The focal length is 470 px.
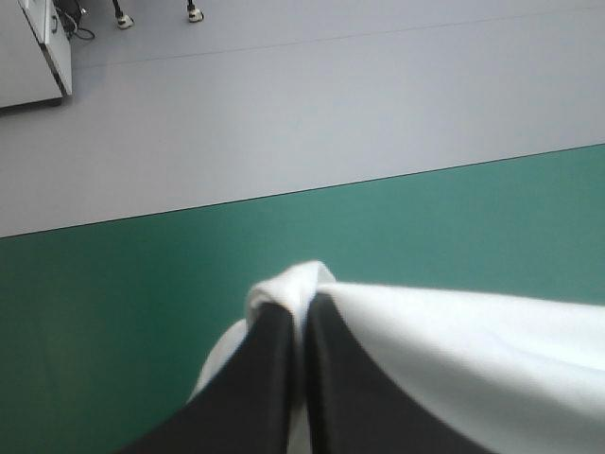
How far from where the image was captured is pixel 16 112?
0.68 metres

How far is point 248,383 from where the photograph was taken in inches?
3.03

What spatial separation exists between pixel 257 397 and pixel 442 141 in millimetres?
600

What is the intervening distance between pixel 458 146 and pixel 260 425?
0.61 metres

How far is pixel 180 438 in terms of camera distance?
61 mm

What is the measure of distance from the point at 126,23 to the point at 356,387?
2.827 ft

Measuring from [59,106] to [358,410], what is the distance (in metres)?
0.73

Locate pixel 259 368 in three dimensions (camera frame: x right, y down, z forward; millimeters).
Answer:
(-7, 29, 81)

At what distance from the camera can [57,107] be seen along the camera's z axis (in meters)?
0.68

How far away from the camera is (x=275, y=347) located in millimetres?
89

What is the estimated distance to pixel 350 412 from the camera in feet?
0.22

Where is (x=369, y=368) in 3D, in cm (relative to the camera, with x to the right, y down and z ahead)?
(1.2, 2.9, 8.3)

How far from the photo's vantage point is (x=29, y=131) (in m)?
0.65

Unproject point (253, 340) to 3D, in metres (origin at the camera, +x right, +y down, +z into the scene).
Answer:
(-0.009, 0.027, 0.091)

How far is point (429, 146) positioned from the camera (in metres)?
0.62

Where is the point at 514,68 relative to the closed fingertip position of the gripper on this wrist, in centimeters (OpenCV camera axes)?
(33.0, -23.9, 60.4)

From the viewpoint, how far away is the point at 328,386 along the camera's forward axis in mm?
77

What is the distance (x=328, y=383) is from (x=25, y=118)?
0.72 meters
